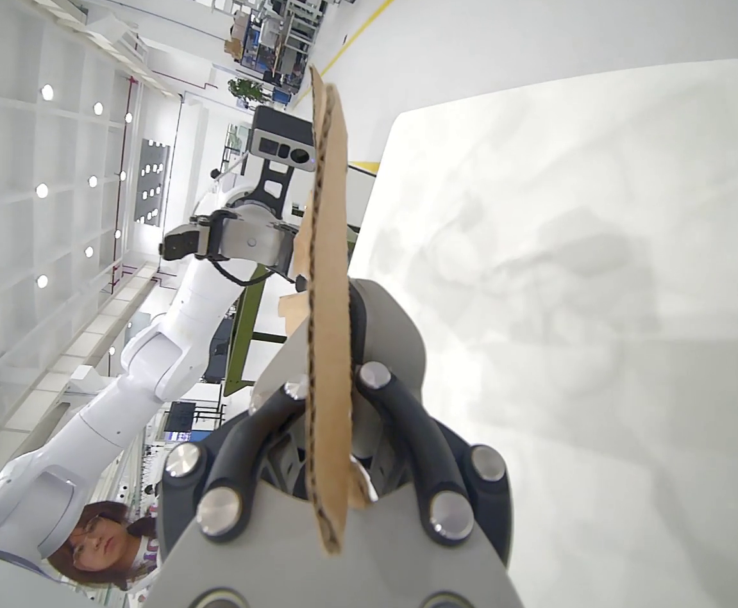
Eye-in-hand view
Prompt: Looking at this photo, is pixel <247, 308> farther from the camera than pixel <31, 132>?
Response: nope

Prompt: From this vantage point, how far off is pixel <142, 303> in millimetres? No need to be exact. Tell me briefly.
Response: Roughly 5228 mm from the viewpoint.

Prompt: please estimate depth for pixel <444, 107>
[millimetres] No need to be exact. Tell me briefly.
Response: That's 427 mm.

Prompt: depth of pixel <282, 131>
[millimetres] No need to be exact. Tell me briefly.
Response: I'd estimate 255 mm.

